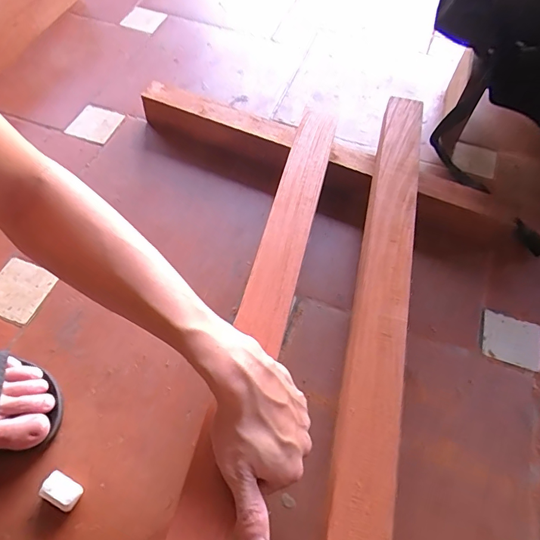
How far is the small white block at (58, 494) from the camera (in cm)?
40.5
